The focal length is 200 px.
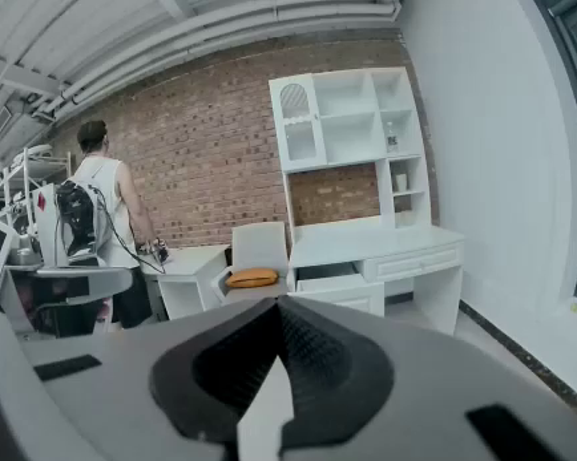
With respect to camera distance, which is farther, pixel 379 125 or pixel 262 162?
pixel 262 162

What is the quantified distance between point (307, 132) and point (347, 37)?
1135 millimetres

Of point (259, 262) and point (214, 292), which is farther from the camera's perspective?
point (259, 262)

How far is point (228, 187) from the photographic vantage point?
161.9 centimetres

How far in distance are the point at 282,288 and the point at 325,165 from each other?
90.2cm

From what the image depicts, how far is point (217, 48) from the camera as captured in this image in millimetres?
1326

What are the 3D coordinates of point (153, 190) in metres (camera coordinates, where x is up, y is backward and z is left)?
(0.348, -1.661, 1.281)

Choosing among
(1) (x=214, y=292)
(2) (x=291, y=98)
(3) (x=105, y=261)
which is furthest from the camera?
(1) (x=214, y=292)

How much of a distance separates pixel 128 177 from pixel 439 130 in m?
2.211

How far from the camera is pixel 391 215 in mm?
1316

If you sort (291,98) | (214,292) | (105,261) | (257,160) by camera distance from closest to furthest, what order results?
1. (105,261)
2. (291,98)
3. (214,292)
4. (257,160)

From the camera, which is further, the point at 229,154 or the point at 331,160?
the point at 229,154

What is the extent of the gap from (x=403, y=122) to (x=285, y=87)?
898 millimetres

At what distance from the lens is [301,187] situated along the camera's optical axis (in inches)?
62.39

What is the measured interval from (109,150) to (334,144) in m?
2.288

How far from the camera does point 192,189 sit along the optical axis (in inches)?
64.47

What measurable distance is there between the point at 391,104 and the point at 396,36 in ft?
2.733

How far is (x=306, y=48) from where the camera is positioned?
4.354 feet

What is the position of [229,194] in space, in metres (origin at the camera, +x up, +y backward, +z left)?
(0.295, -1.630, 0.497)

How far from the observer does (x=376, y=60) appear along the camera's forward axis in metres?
1.319

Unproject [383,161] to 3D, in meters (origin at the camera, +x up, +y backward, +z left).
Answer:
(0.455, -1.257, -0.654)

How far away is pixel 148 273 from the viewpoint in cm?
117.3

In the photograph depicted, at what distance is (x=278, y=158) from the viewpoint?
155.0 centimetres
